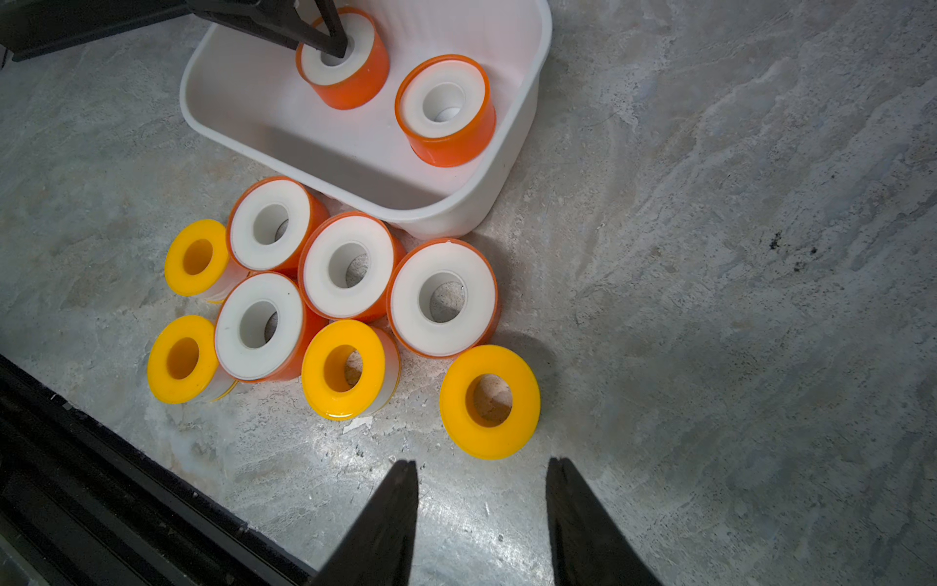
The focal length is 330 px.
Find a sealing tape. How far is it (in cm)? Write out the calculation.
Pixel: (203, 275)
Opposite edges: (167, 283), (228, 251)
Size in the image = √((228 − 167)² + (283 − 251)²) = 69 px
Physical size ≈ 5.4 cm
Distance = focal length × physical size ÷ size in the image = 330 × 5.4 ÷ 69 = 25.8 cm
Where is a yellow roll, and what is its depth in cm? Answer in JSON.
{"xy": [339, 401], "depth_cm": 20.1}
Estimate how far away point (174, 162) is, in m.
0.307
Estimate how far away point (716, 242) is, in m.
0.203
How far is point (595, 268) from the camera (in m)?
0.212
